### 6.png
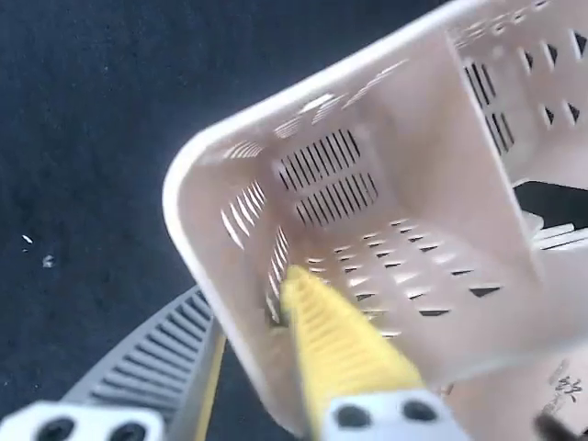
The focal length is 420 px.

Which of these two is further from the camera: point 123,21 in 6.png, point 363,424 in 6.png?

My answer is point 123,21 in 6.png.

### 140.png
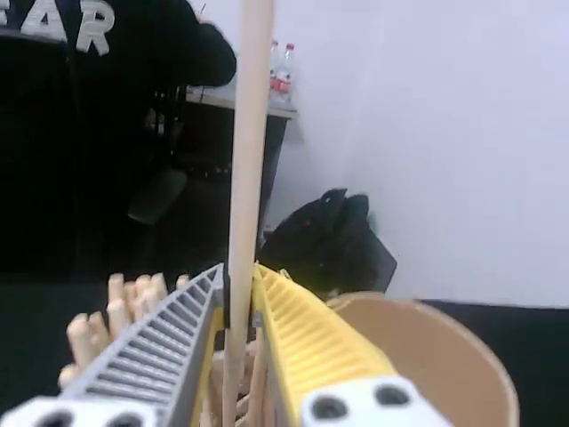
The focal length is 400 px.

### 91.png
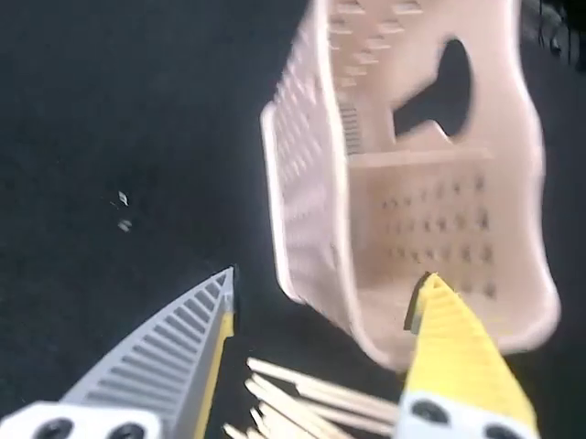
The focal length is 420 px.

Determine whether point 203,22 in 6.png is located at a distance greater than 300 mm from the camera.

no

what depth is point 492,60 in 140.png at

464 mm, roughly.

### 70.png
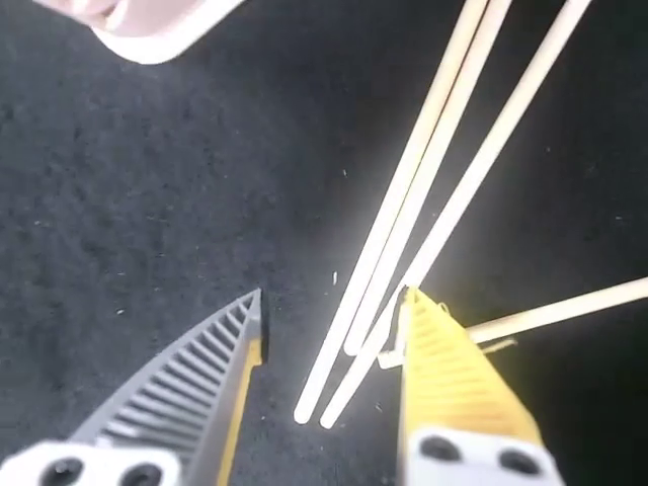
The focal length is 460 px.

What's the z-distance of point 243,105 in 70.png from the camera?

152 mm.

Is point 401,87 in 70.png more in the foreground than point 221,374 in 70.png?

no

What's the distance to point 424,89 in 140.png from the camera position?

I'd estimate 578 mm.

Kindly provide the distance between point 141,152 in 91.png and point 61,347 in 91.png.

I'd say 135 mm.

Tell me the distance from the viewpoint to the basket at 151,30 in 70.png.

The depth is 136 mm.

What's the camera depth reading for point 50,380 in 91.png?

Close to 263 mm.

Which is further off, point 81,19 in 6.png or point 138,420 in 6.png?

Probably point 81,19 in 6.png.

